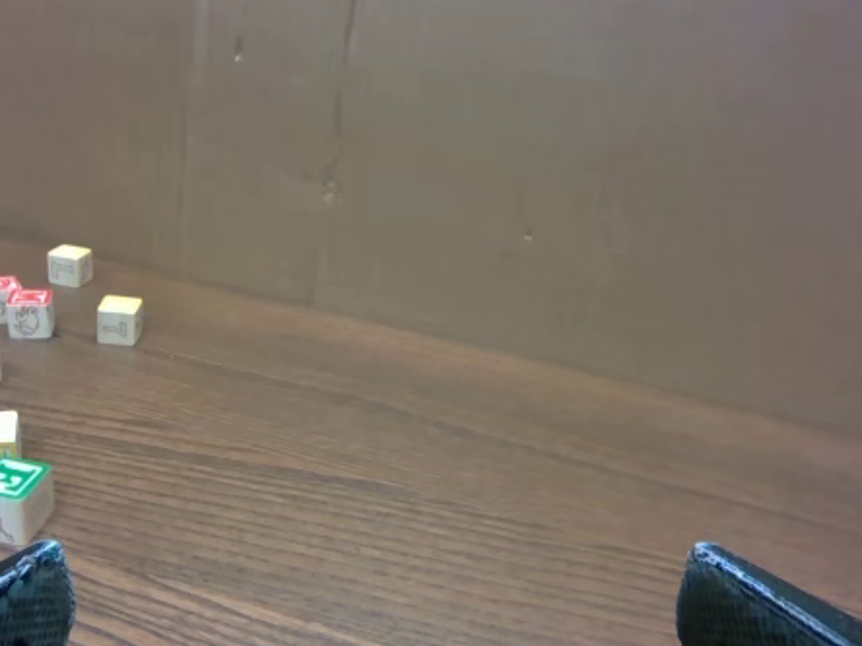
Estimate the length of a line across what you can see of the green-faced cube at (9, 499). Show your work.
Actual span ≈ 4.2 cm
Endpoints: (9, 458), (9, 544)
Span in the image = 544 - 458 = 86 px
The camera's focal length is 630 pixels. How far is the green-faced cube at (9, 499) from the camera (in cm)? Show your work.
Depth = focal length × actual span / span in the image = 630 × 4.2 / 86 = 30.8 cm
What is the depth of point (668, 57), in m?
0.501
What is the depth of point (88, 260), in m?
0.600
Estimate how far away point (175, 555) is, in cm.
32.7
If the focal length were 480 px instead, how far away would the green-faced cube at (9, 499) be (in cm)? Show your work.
Depth = focal length × actual span / span in the image = 480 × 4.2 / 86 = 23.4 cm
